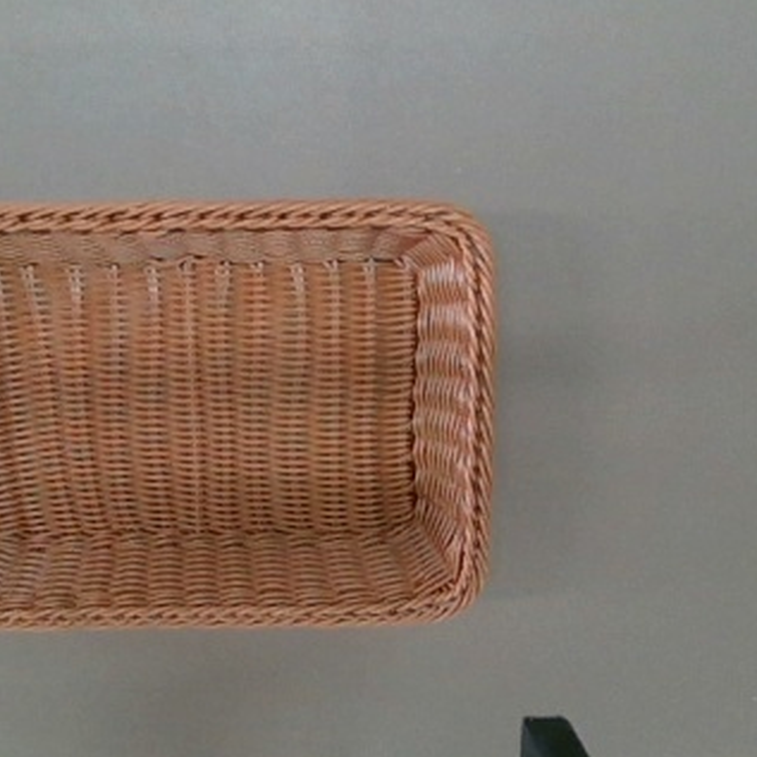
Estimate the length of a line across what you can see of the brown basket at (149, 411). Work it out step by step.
Actual size ≈ 23.6 cm
Edges: (172, 203), (175, 623)
Apparent size = sqrt((175 - 172)^2 + (623 - 203)^2) = 420 px
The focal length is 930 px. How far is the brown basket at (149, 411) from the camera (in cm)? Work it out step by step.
Distance from the camera = focal length * actual size / apparent size = 930 * 23.6 / 420 = 52.3 cm
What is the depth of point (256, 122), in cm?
52.9
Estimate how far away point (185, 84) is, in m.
0.523
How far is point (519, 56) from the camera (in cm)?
52.3
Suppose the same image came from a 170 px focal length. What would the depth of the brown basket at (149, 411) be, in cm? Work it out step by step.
Distance from the camera = focal length * actual size / apparent size = 170 * 23.6 / 420 = 9.6 cm
